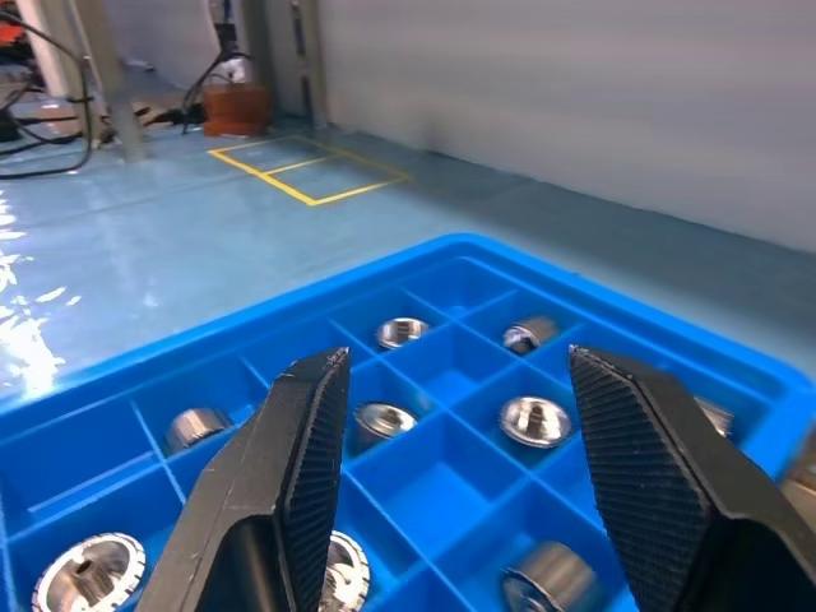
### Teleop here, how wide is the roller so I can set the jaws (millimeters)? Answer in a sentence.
My estimate is 33 mm.

